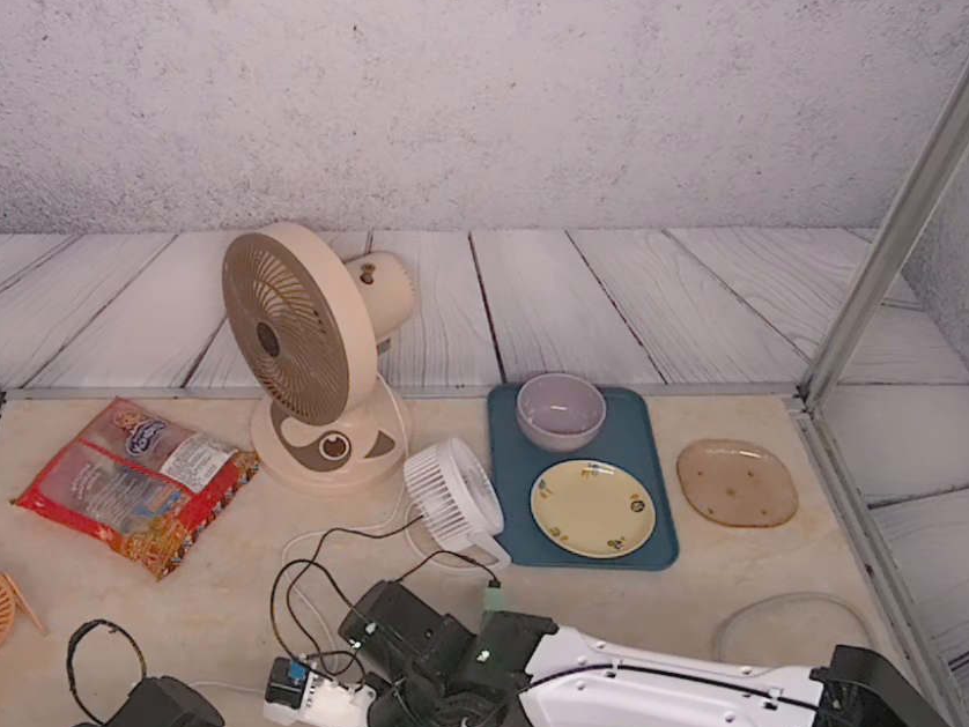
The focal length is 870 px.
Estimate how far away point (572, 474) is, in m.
1.125
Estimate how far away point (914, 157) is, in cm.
99.7
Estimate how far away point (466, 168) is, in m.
1.017
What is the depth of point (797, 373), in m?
1.261
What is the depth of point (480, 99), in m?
0.957
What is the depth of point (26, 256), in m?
1.102
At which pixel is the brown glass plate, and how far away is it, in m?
(733, 483), 1.129 m
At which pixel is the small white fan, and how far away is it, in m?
(453, 491), 0.967 m
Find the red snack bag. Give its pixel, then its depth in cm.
(147, 487), 107.3 cm
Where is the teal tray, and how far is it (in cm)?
(608, 503), 109.5 cm
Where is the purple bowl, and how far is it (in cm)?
(559, 410), 116.7 cm
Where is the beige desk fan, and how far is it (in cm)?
(309, 317), 92.8 cm
